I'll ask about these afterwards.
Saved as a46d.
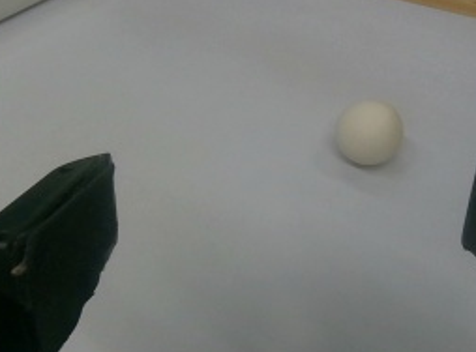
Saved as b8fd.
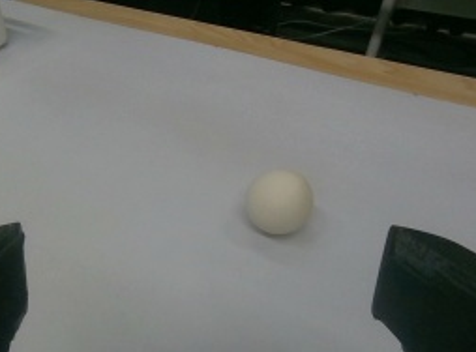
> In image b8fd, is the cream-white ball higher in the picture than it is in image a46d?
no
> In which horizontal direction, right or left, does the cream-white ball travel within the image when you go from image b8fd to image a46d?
right
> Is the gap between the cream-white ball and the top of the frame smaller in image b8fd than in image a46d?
no
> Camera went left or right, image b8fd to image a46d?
left
